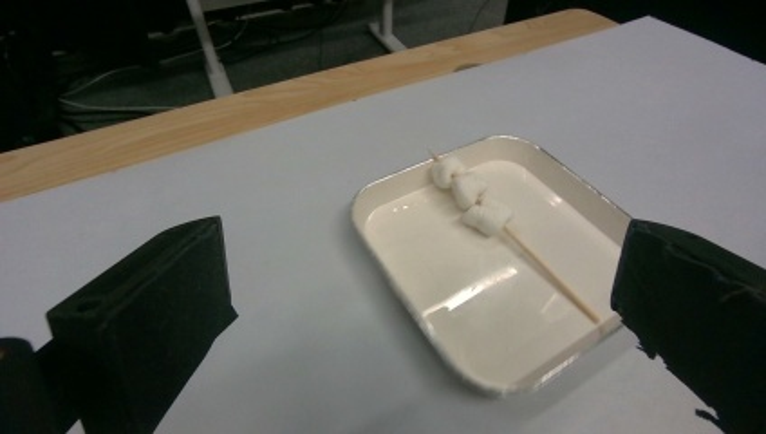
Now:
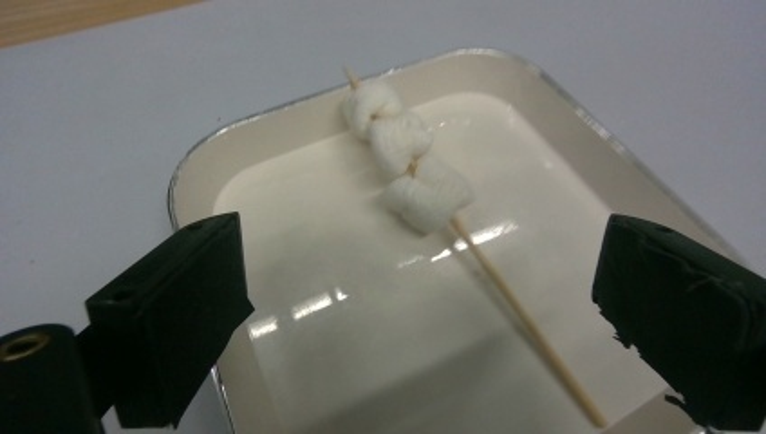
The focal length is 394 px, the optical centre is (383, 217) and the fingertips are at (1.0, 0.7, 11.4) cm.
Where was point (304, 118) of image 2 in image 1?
[410, 177]
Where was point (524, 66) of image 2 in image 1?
[529, 144]
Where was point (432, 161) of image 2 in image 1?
[490, 197]
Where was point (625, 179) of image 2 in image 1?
[596, 205]
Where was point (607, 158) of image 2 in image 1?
[584, 193]
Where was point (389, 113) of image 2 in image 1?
[461, 172]
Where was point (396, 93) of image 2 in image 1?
[461, 161]
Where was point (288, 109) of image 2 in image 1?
[403, 172]
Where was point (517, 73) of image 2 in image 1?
[525, 148]
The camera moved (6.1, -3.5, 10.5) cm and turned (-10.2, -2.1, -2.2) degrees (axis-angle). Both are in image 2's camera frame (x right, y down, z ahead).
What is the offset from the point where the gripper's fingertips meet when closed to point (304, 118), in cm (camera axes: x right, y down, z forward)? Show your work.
Match in image 1: (410, 177)
Lens distortion: small
With the camera's turn undone = (410, 177) rotated by (10.2, 2.1, 2.2) degrees = (429, 105)
Shift in x = 429 - 304 = 125 px
Pixels from centre = 429 - 383 = 46 px
Depth = (focal length * move right - pixels from centre * move ahead) / shift = (394 * 6.1 - 46 * 10.5) / 125 = (2403.4 - 483) / 125 = 1920.4 / 125 = 15.4 cm
Right of the camera = (x - centre x) * depth / focal length = (304 - 383) * 15.4 / 394 = -3.1 cm
Down from the camera = (y - centre y) * depth / focal length = (118 - 217) * 15.4 / 394 = -3.9 cm
Offset = (right, down, depth) - fingertips = (-3.1, -3.9, 15.4) - (1.0, 0.7, 11.4) = (-4.1, -4.6, 4.0) cm
Between the fingers? no
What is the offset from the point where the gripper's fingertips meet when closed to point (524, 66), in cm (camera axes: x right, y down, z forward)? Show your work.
Match in image 1: (529, 144)
Lens distortion: small
With the camera's turn undone = (529, 144) rotated by (10.2, 2.1, 2.2) degrees = (558, 73)
Shift in x = 558 - 524 = 34 px
Pixels from centre = 558 - 383 = 175 px
Depth = (focal length * move right - pixels from centre * move ahead) / shift = (394 * 6.1 - 175 * 10.5) / 34 = (2403.4 - 1837.5) / 34 = 565.9 / 34 = 16.6 cm
Right of the camera = (x - centre x) * depth / focal length = (524 - 383) * 16.6 / 394 = 5.9 cm
Down from the camera = (y - centre y) * depth / focal length = (66 - 217) * 16.6 / 394 = -6.4 cm
Offset = (right, down, depth) - fingertips = (5.9, -6.4, 16.6) - (1.0, 0.7, 11.4) = (4.9, -7.1, 5.2) cm
Between the fingers? no
